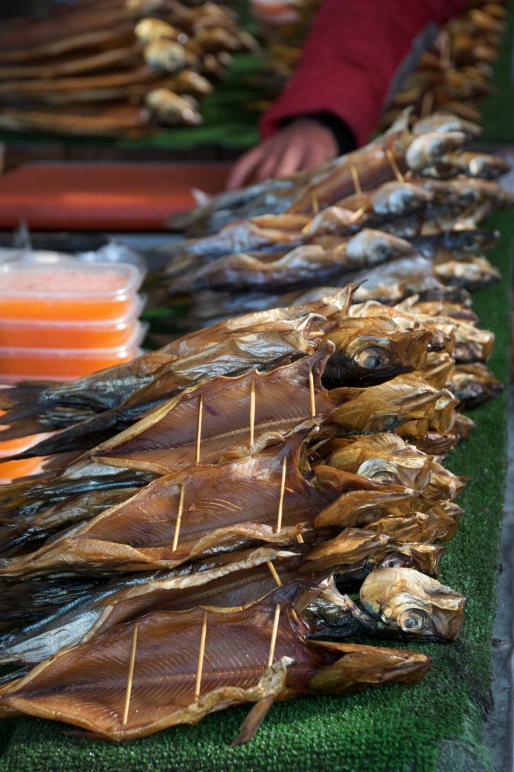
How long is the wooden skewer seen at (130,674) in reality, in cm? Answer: 9.0
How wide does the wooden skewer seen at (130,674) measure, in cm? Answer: 0.3
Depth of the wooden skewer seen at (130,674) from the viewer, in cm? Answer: 110.3
